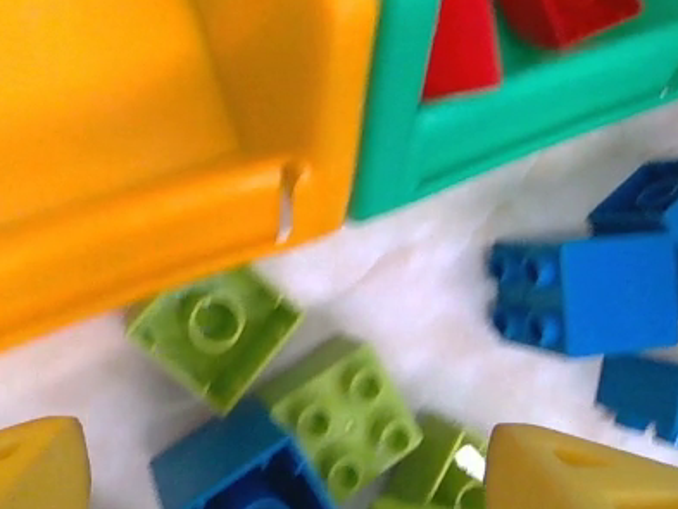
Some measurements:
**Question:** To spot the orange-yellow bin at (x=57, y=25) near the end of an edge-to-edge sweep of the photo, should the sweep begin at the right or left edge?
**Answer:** Right.

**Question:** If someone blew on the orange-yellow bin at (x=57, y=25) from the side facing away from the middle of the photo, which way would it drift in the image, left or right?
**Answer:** Right.

